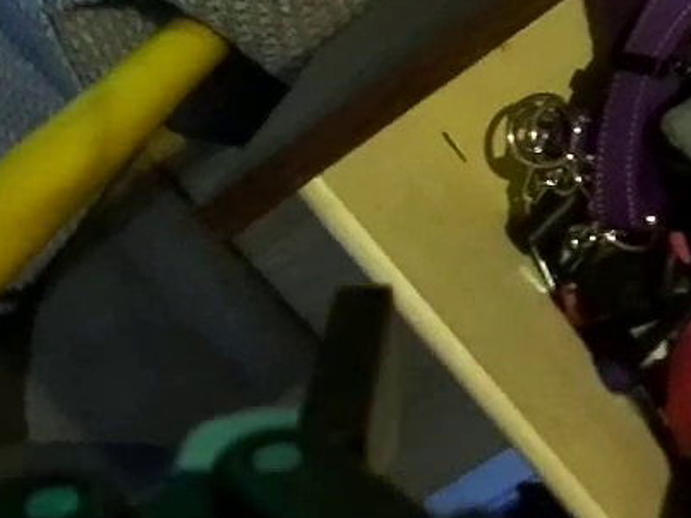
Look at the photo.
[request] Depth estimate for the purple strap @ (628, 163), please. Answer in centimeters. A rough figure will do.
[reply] 56 cm
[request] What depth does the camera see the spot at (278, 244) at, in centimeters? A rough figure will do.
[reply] 161 cm
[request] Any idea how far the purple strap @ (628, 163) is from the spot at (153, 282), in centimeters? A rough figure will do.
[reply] 117 cm
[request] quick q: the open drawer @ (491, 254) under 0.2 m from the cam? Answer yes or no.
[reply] no
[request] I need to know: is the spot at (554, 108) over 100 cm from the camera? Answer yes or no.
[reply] no
